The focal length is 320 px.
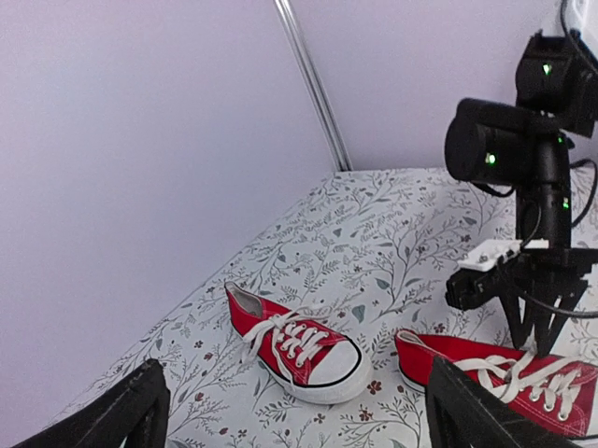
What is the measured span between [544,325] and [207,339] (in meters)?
0.456

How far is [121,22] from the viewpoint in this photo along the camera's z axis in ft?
1.513

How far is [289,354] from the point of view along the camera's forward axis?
1.102 ft

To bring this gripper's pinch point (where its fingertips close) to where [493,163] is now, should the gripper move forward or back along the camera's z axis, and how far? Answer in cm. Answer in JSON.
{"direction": "forward", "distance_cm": 11.7}

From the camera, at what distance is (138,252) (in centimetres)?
53.6

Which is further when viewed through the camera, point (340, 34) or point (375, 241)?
point (340, 34)

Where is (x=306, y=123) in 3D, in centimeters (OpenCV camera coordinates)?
(2.9, -25.9, 83.6)

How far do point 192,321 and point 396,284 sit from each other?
13.82 inches

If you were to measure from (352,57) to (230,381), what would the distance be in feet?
2.437

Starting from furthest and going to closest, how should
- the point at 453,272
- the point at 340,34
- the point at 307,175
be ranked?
the point at 307,175
the point at 340,34
the point at 453,272

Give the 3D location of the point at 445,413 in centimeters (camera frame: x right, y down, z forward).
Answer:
(4.7, 6.1, 8.0)

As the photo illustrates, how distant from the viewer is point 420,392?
10.79 inches

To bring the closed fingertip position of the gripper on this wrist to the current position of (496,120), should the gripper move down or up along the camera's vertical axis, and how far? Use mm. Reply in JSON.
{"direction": "up", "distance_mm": 128}

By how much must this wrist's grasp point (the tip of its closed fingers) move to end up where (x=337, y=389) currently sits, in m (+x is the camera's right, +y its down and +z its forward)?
(0.040, 0.116, 0.187)

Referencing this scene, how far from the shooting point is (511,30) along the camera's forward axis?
448 mm

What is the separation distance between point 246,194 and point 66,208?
38.3 centimetres

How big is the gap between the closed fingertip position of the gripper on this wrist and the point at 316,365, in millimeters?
242

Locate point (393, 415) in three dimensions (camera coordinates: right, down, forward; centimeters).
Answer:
(9.7, 19.7, 26.7)

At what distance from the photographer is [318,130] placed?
86.8cm

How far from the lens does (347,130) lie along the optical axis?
864 mm

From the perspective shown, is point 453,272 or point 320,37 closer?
point 453,272

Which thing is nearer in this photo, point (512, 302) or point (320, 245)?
point (512, 302)

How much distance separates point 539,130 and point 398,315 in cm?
27.4

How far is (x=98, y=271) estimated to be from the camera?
0.479 metres

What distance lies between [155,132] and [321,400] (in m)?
0.522

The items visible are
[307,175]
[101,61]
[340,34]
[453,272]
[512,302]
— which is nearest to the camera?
[512,302]

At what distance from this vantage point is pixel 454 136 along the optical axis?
0.806ft
